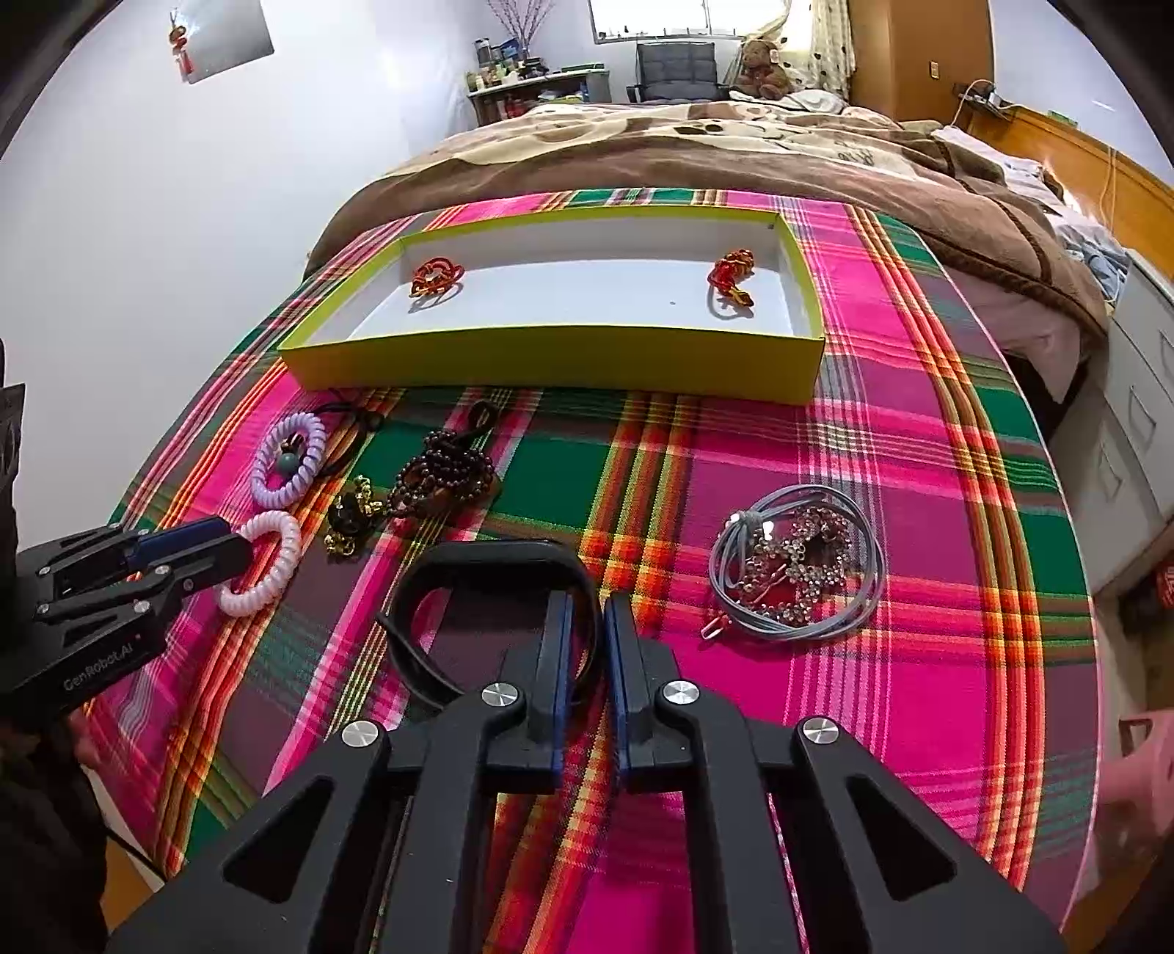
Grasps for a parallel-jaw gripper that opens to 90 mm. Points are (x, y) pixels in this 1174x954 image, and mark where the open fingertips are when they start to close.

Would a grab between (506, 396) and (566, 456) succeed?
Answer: No

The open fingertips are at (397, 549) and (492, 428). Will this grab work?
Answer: Yes

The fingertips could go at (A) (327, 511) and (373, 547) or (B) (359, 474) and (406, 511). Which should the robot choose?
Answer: A

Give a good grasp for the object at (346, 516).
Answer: [[329, 500], [379, 550]]

